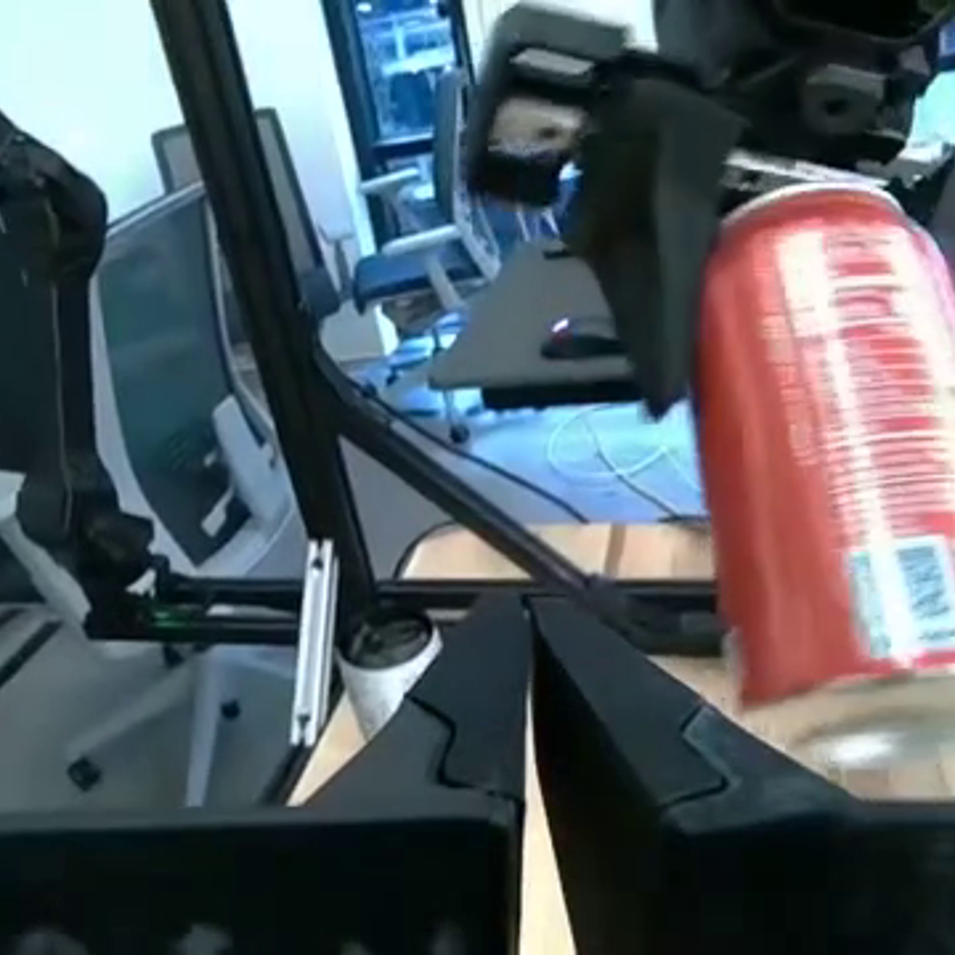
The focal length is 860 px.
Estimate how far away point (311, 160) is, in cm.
331.8
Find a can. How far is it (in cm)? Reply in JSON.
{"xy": [890, 579], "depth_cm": 15.2}
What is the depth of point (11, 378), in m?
2.46
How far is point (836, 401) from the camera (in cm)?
16.8
